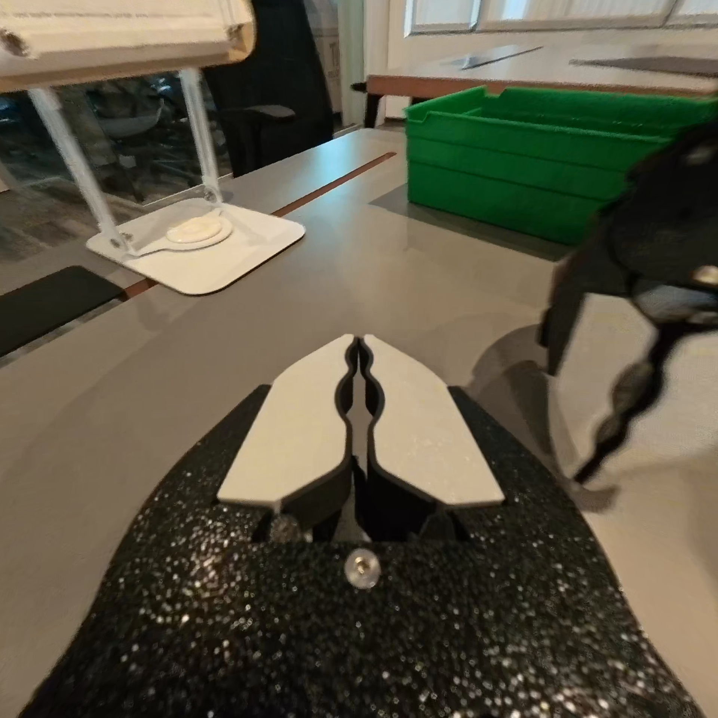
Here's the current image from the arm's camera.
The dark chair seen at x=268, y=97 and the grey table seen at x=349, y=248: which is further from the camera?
the dark chair
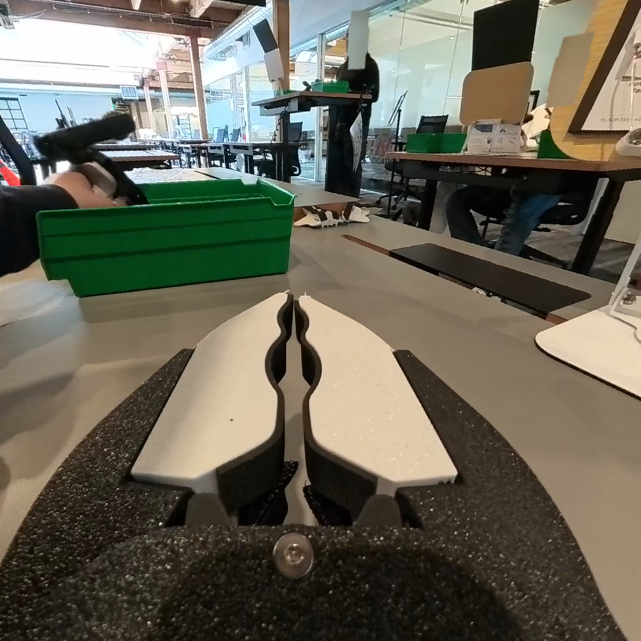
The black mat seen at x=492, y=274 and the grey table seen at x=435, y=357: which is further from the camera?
the black mat
